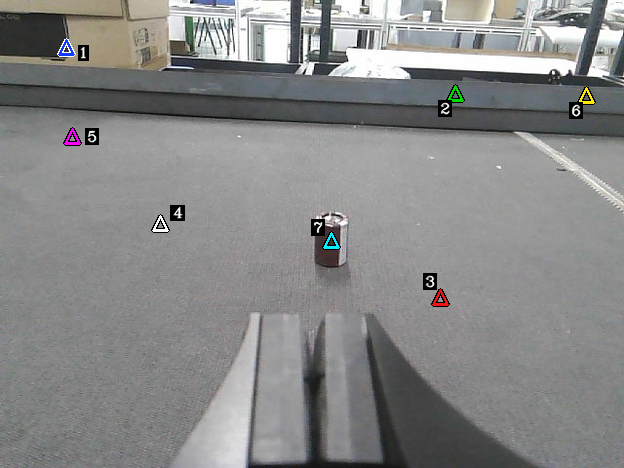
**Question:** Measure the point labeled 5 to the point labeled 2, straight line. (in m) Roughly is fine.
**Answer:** roughly 0.67 metres

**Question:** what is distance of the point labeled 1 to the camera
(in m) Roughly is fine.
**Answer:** About 0.88 metres from the camera.

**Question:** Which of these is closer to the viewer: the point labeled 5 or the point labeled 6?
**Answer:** That's the point labeled 5.

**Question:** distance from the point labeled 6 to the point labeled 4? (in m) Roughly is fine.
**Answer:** About 0.80 metres.

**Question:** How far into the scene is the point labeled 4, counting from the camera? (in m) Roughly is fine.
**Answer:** Close to 0.51 metres.

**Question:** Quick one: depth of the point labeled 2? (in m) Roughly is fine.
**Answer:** Looks like 0.91 metres.

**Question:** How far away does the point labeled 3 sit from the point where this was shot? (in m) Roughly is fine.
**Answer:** 0.40 metres.

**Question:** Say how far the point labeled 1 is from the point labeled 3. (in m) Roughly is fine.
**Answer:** I'd say 0.82 metres.

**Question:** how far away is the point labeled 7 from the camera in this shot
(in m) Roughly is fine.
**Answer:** The camera is 0.42 metres from the point labeled 7.

